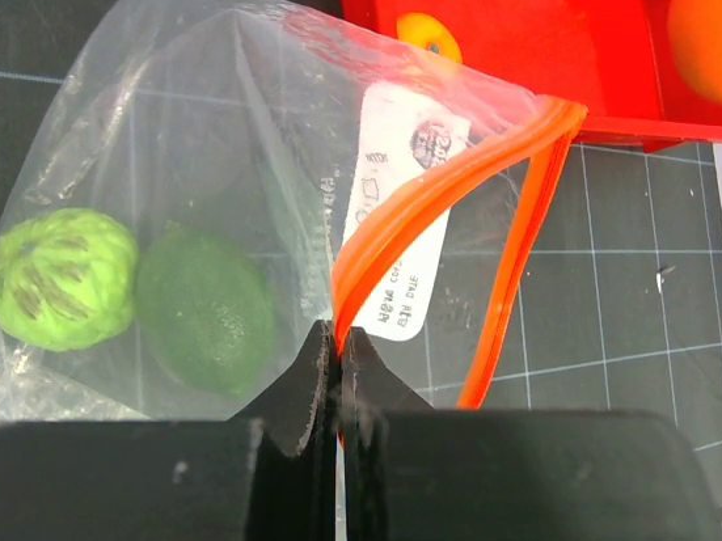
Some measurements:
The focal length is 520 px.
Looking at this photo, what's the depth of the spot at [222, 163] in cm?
34.2
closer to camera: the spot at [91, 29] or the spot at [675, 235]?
spot at [91, 29]
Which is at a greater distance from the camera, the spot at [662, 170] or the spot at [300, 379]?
spot at [662, 170]
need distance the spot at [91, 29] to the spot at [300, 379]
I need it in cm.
31.8
